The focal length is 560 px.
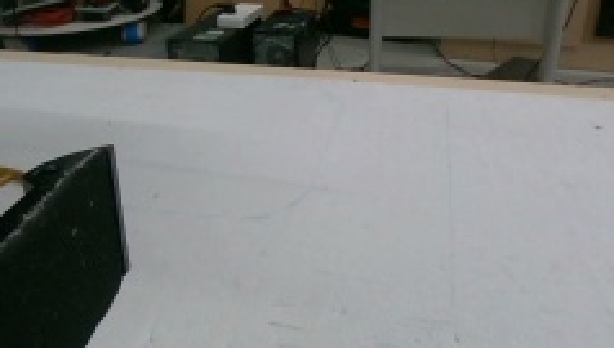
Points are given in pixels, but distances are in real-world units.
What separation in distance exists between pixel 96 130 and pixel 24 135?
44mm

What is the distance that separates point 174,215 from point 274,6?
240.8cm

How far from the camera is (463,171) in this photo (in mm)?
313

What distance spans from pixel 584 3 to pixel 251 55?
1.523 meters

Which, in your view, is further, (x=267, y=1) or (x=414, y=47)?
(x=414, y=47)

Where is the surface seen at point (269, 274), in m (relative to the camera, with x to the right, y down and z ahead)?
(-0.015, 0.041, 0.236)

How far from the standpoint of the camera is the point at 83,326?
7.7cm

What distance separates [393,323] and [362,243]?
0.051 m

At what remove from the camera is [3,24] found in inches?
104.31

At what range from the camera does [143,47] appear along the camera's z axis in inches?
112.15

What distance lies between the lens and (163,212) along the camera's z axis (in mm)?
278

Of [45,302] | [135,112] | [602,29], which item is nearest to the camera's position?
[45,302]

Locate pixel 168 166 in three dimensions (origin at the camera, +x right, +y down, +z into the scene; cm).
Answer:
(-7.9, -0.5, 32.1)

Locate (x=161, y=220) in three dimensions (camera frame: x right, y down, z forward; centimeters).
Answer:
(-7.0, 2.2, 27.3)

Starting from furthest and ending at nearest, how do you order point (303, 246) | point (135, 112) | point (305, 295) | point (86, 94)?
point (86, 94) > point (135, 112) > point (303, 246) > point (305, 295)

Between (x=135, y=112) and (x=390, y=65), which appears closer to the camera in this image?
(x=135, y=112)

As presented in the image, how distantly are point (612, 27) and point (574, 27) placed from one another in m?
0.158

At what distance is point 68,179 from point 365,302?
162 millimetres

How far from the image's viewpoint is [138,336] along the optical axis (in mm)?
206

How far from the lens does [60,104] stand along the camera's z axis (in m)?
0.408

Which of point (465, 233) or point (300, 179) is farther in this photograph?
point (300, 179)

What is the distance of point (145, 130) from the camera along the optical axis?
0.367 metres

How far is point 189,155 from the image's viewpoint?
33.2 cm
